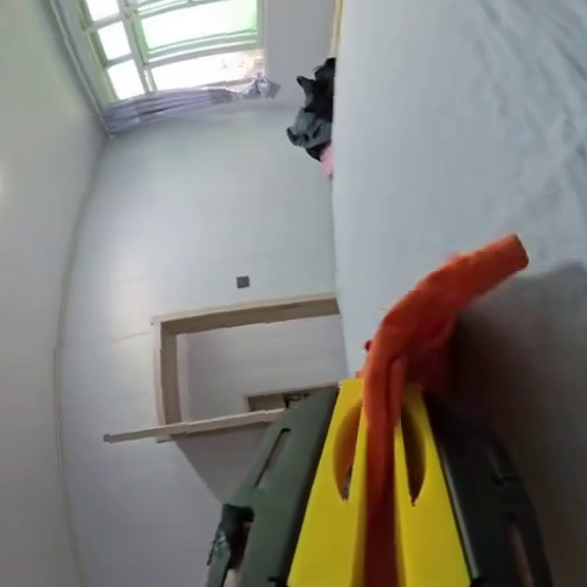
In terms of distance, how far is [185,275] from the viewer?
356.3 cm

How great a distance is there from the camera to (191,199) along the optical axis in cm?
374.9

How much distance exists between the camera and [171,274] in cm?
351.5

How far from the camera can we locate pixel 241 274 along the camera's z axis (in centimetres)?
363.4
